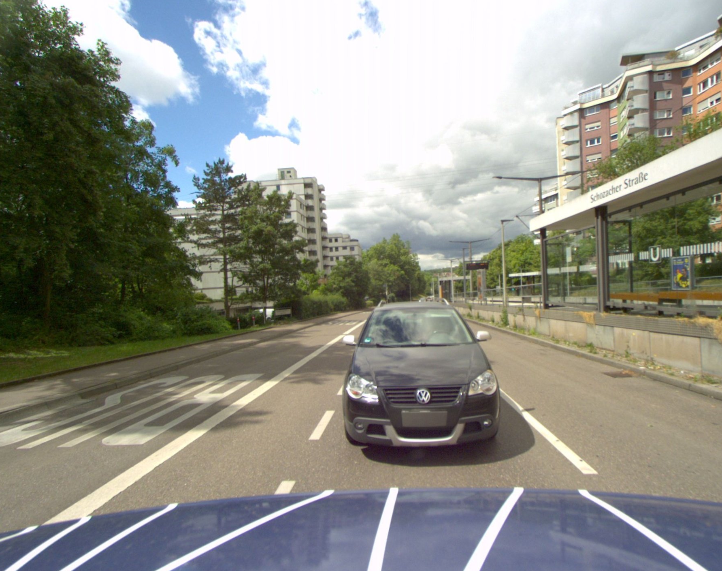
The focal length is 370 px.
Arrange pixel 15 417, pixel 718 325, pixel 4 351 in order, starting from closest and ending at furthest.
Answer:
pixel 718 325
pixel 15 417
pixel 4 351

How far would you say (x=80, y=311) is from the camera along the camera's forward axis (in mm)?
17371

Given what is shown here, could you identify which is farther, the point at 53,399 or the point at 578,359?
the point at 578,359

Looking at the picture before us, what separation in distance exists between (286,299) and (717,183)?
28.2m

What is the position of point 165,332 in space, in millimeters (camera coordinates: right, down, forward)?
(-9752, 2458, 19545)

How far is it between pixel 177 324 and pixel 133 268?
3370 mm

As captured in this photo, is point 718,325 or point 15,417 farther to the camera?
point 15,417

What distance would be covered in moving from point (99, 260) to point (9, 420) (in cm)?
1210

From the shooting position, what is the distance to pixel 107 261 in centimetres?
1649

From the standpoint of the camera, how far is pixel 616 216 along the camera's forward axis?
8977mm

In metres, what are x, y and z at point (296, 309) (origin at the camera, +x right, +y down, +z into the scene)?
(-4.79, 1.85, 28.68)

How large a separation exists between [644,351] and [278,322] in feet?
75.9

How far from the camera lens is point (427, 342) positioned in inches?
197

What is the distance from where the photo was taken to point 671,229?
30.6 metres

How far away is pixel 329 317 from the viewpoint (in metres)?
34.0

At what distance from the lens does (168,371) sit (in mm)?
9427

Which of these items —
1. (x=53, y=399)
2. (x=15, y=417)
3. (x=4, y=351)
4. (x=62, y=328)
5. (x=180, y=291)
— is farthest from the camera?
(x=180, y=291)

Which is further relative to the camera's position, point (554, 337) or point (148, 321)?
point (148, 321)

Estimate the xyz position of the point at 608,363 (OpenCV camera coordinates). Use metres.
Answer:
(5.37, 1.68, 7.42)

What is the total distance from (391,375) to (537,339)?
9679 millimetres

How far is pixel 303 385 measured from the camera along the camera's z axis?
24.7ft

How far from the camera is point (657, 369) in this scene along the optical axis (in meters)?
6.36

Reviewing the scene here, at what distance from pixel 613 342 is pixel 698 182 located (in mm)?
3616
